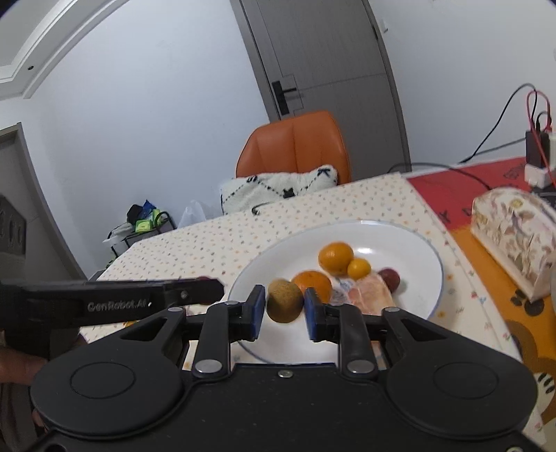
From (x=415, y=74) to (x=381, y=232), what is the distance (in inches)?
52.30

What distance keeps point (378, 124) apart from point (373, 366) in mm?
1830

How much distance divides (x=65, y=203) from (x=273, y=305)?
304.9 centimetres

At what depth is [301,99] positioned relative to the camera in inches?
61.73

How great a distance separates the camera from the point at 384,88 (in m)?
1.480

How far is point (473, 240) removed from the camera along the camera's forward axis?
26.6 centimetres

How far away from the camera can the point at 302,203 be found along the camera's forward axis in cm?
54.5

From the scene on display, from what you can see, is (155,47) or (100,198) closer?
(155,47)

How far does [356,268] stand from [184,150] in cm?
184.9

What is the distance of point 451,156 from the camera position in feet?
3.462

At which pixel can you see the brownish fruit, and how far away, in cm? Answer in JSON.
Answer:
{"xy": [285, 300], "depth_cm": 12.5}

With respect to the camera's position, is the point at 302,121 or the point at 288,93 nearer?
the point at 302,121

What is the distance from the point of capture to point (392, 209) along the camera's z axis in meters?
0.399

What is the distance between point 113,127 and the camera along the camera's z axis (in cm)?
169.0

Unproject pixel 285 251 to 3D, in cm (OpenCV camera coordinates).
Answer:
(-0.1, 2.7, 32.1)

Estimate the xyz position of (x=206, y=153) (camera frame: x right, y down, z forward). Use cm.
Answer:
(-57.7, -56.0, 178.6)

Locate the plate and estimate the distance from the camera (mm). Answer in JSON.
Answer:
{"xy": [410, 239], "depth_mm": 254}

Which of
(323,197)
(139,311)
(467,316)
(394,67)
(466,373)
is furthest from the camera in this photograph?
(394,67)

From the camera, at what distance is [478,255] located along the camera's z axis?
9.54 inches
